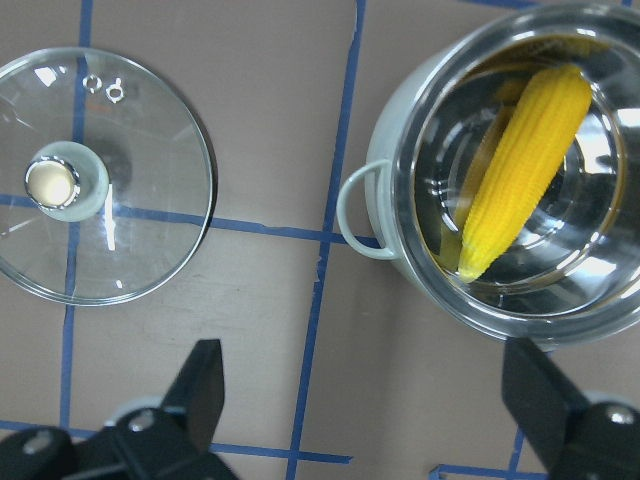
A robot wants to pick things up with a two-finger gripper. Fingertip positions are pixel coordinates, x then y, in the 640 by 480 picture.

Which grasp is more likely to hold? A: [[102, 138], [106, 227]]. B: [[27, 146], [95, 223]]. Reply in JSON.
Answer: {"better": "B", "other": "slips"}

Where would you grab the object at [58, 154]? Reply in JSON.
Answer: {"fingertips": [[60, 138], [67, 227]]}

